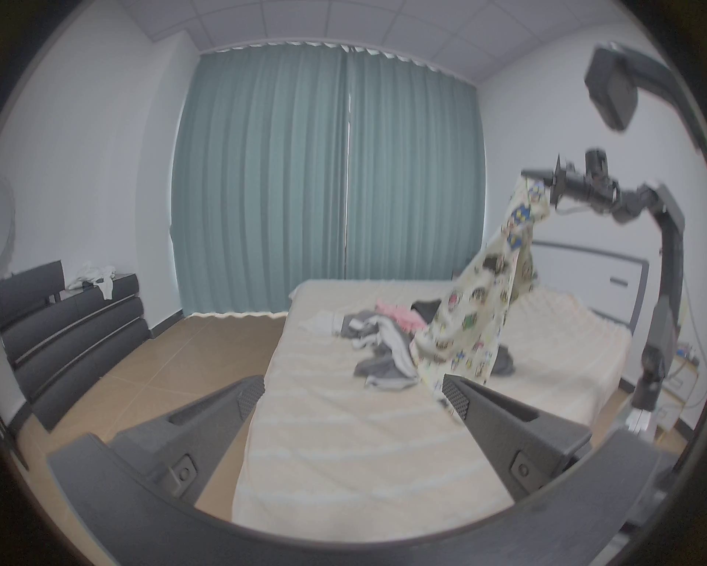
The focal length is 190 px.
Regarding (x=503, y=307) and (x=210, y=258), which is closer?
(x=503, y=307)

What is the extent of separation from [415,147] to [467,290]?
1884mm

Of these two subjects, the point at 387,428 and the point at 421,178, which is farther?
the point at 421,178

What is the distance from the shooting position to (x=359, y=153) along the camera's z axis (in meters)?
1.54

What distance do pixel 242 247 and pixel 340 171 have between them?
44.11 inches

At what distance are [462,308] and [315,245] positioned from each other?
1467 millimetres

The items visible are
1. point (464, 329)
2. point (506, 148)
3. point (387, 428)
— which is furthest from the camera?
point (506, 148)

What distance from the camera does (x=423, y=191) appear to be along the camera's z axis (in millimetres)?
1760

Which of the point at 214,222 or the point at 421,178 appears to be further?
the point at 421,178

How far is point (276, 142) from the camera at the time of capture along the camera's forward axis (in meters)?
1.39

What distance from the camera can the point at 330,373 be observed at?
46.9cm

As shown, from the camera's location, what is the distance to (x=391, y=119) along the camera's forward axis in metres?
1.50

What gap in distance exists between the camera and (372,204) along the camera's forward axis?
1691mm

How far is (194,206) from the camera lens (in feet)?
4.45

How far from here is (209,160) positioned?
50.49 inches

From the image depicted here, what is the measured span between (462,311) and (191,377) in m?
1.37

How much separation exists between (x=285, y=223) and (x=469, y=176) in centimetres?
206.1

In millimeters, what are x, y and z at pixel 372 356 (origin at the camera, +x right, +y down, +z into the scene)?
(57, 217, 545)

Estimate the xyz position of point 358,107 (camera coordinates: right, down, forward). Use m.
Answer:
(0.053, -1.661, 1.411)

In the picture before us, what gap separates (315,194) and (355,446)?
1.72m

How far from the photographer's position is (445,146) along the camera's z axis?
1.66 metres

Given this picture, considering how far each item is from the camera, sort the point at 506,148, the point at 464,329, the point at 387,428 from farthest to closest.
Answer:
the point at 506,148
the point at 464,329
the point at 387,428

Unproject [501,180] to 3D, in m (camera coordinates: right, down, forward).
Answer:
(1.628, -1.119, 1.597)
